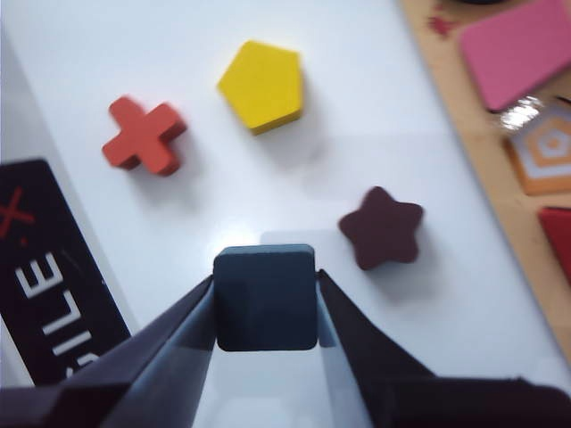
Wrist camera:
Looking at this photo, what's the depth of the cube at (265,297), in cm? 11.0 centimeters
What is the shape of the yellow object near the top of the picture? A pentagon
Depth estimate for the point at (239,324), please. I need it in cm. 11.2 centimeters
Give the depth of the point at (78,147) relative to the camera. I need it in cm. 18.3 centimeters
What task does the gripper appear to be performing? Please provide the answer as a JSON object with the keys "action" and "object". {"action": "grasping or holding", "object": "dark block"}
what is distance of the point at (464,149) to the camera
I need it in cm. 16.8 centimeters
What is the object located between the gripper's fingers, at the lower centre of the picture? A dark block
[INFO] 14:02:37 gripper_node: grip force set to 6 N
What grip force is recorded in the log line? 6 N
